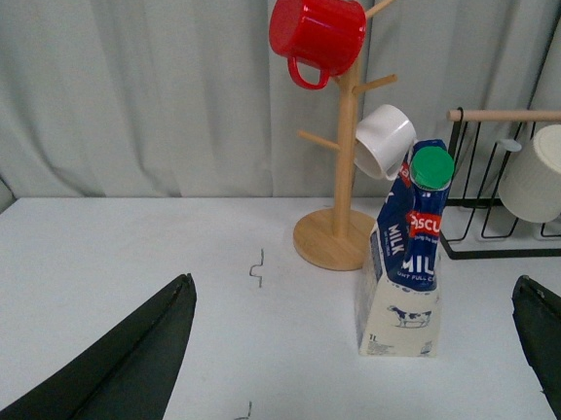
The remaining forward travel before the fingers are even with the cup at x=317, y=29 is 289 mm.
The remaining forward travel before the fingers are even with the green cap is 174 mm.
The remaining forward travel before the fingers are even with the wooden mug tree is 343 mm.
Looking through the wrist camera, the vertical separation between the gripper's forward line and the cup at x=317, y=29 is 27 mm up.
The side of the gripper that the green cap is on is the right.
